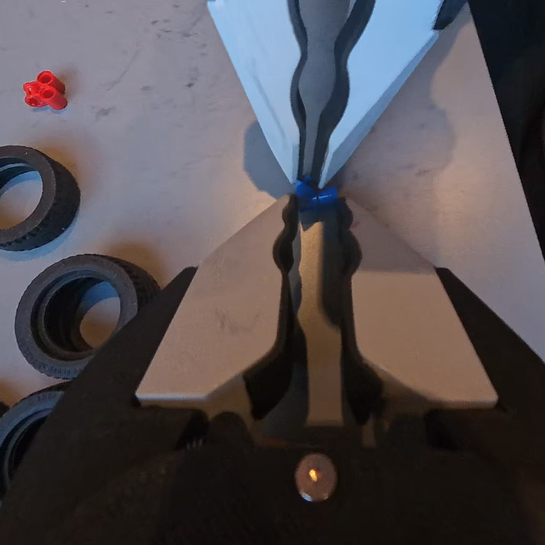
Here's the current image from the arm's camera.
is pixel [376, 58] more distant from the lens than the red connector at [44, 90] No.
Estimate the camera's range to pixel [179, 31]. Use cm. 17.0 centimeters.
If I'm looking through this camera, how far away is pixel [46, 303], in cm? 13.9 centimeters.
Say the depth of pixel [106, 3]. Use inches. 6.9 inches.
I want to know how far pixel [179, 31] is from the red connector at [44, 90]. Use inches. 2.6 inches.
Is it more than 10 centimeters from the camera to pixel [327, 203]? Yes.
